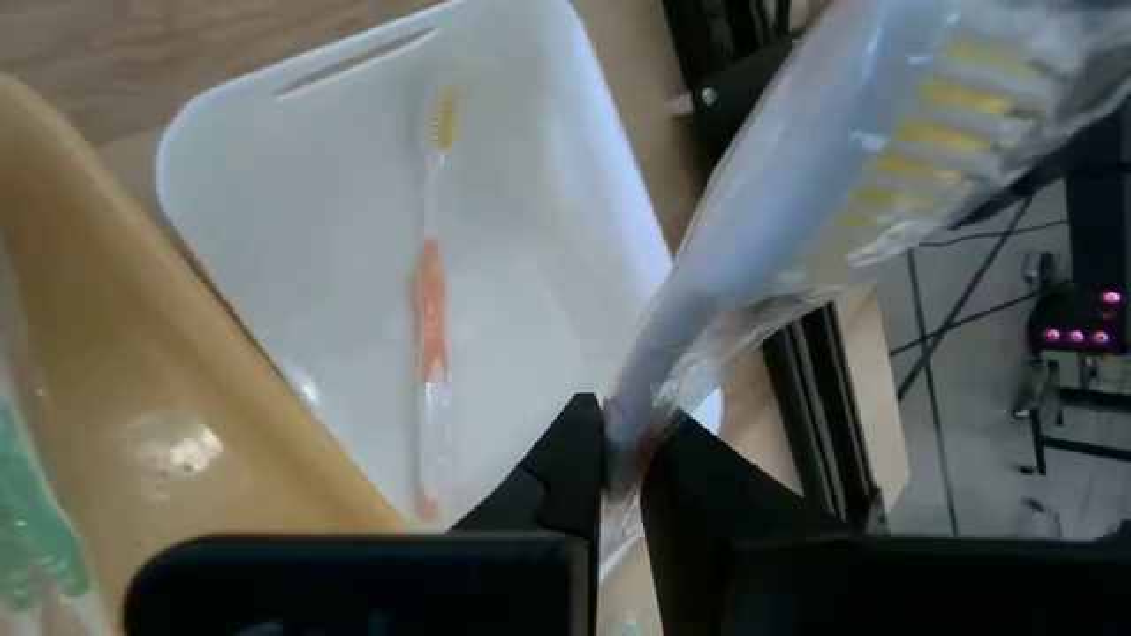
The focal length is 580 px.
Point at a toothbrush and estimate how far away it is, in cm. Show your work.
Location: (437, 131)
Opposite edges: (433, 520), (436, 98)
Size in pixels = √((436 − 433)² + (520 − 98)²) = 422 px
True size ≈ 18.4 cm
Depth = focal length × true size / size in pixels = 580 × 18.4 / 422 = 25.3 cm
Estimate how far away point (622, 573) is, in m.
0.335
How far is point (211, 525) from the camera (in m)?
0.193
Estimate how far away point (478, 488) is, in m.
0.268
